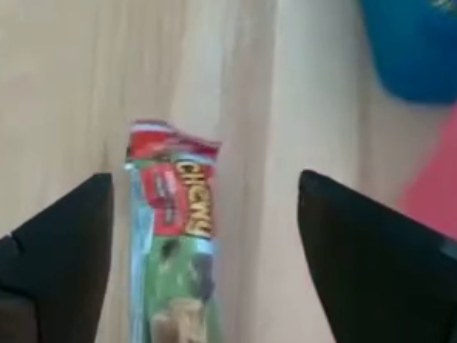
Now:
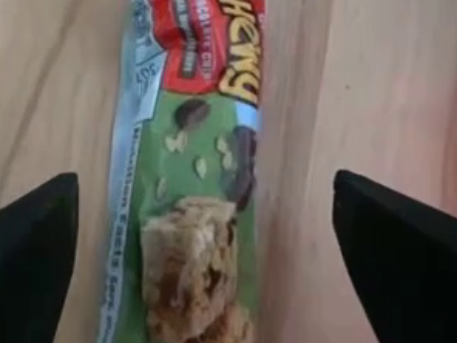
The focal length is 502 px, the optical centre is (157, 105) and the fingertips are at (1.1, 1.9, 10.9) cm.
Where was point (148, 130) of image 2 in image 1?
[149, 260]
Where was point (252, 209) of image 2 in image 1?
[214, 304]
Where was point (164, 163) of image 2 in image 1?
[158, 280]
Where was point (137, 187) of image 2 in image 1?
[146, 296]
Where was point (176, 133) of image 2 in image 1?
[164, 261]
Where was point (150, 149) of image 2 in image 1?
[150, 272]
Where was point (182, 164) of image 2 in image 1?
[169, 279]
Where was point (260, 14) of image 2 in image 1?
[208, 178]
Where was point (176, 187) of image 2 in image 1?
[166, 294]
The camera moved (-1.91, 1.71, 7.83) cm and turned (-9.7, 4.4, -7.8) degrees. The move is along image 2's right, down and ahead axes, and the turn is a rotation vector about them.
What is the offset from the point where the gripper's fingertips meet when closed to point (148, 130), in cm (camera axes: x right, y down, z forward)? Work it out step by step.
Same point in image 1: (149, 260)
Lens distortion: small
Corrected for the turn = (149, 260) rotated by (9.7, -4.4, 7.8) degrees = (97, 167)
Shift in x = 97 - 148 = -51 px
Pixels from centre = 97 - 157 = -60 px
Depth = (focal length × move right - pixels from centre × move ahead) / shift = (502 × (-1.91) - (-60) × 7.83) / (-51) = (-958.82 - (-469.8)) / (-51) = -489.02 / (-51) = 9.6 cm
Right of the camera = (x - centre x) × depth / focal length = (148 - 157) × 9.6 / 502 = -0.2 cm
Down from the camera = (y - centre y) × depth / focal length = (130 - 105) × 9.6 / 502 = 0.5 cm
From the fingertips = (right, down, depth) - fingertips = (-0.2, 0.5, 9.6) - (1.1, 1.9, 10.9) = (-1.3, -1.4, -1.3) cm
If I closed now, would that point be between the fingertips? maybe
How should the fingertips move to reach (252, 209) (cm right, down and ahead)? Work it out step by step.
Same point in image 1: (214, 304)
Lens distortion: small
Corrected for the turn = (214, 304) rotated by (9.7, -4.4, 7.8) degrees = (153, 214)
Shift in x = 153 - 252 = -99 px
Pixels from centre = 153 - 157 = -4 px
Depth = (focal length × move right - pixels from centre × move ahead) / shift = (502 × (-1.91) - (-4) × 7.83) / (-99) = (-958.82 - (-31.32)) / (-99) = -927.5 / (-99) = 9.4 cm
Right of the camera = (x - centre x) × depth / focal length = (252 - 157) × 9.4 / 502 = 1.8 cm
Down from the camera = (y - centre y) × depth / focal length = (209 - 105) × 9.4 / 502 = 1.9 cm
From the fingertips = (right, down, depth) - fingertips = (1.8, 1.9, 9.4) - (1.1, 1.9, 10.9) = (0.7, 0.0, -1.5) cm
If I closed now, would that point be between the fingertips? yes
